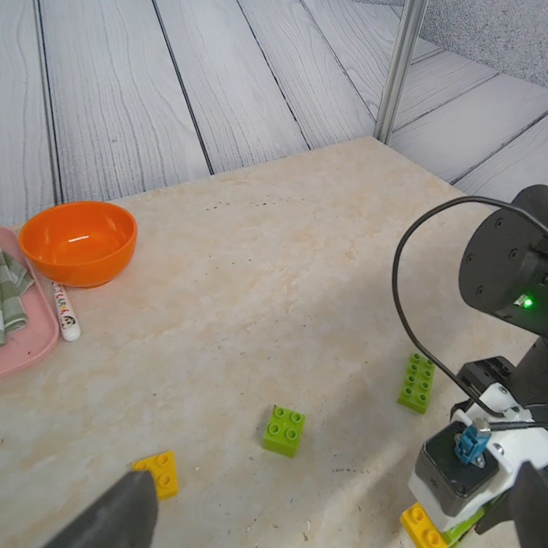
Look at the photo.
(1) If the photo were rotated a quarter turn clockwise, would the yellow brick located at 162,466 end up nearer the top or bottom?
Options: top | bottom
Solution: top
(2) If the photo were rotated 90 degrees clockwise, which would be further left: the long lime green brick located at 420,378 or the yellow brick located at 162,466?
Options: the long lime green brick | the yellow brick
Solution: the yellow brick
(3) If this photo were flipped vertically, would the yellow brick located at 162,466 appear on the right or left side of the gripper?
Options: right | left
Solution: left
(4) If the gripper and the long lime green brick located at 420,378 were listed in the camera's left-to-right order, would the long lime green brick located at 420,378 come last?
Options: yes | no
Solution: yes
